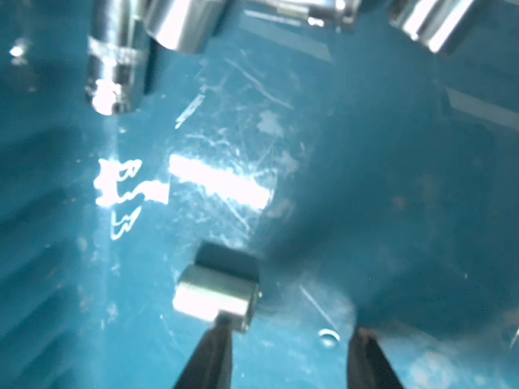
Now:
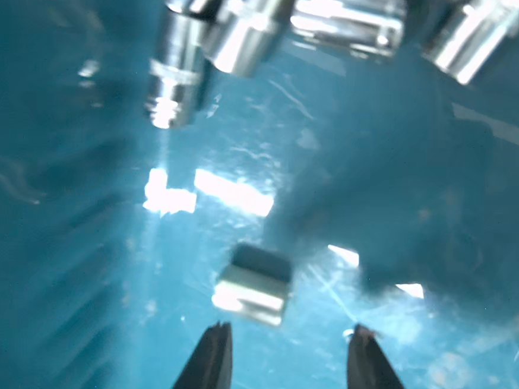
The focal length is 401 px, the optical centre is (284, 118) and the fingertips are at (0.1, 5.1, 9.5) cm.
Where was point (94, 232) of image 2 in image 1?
[40, 231]
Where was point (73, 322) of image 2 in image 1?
[25, 326]
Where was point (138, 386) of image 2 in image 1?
out of view
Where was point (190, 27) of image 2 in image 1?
out of view
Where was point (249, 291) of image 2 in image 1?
[212, 292]
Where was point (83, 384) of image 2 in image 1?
out of view
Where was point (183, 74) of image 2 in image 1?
[124, 52]
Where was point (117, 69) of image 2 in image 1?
[52, 48]
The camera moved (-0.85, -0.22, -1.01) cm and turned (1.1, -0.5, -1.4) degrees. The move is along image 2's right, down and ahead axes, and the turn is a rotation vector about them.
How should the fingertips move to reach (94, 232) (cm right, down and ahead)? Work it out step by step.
Same point in image 1: (40, 231)
Lens distortion: small
With the camera's turn undone = (40, 231) rotated by (-1.1, 0.5, 1.4) degrees = (41, 233)
Shift in x = 41 - 94 = -53 px
Pixels from centre = 41 - 284 = -243 px
Depth = (focal length · move right - pixels from centre · move ahead) / shift = (401 · (-0.85) - (-243) · (-1.01)) / (-53) = (-340.85 - 245.43) / (-53) = -586.28 / (-53) = 11.1 cm
Right of the camera ≈ -5.3 cm
Down from the camera ≈ 3.0 cm
From the fingertips = (right, down, depth) - fingertips = (-5.3, 3.0, 11.1) - (0.1, 5.1, 9.5) = (-5.4, -2.1, 1.6) cm
Between the fingers? no
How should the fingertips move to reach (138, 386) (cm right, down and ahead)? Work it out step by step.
Same point in image 1: out of view, so can't triangulate
Depth by eye ≈ 13.7 cm
Right of the camera ≈ -5.0 cm
Down from the camera ≈ 8.6 cm
From the fingertips = (right, down, depth) - fingertips = (-5.0, 8.6, 13.7) - (0.1, 5.1, 9.5) = (-5.1, 3.5, 4.2) cm
Between the fingers? no
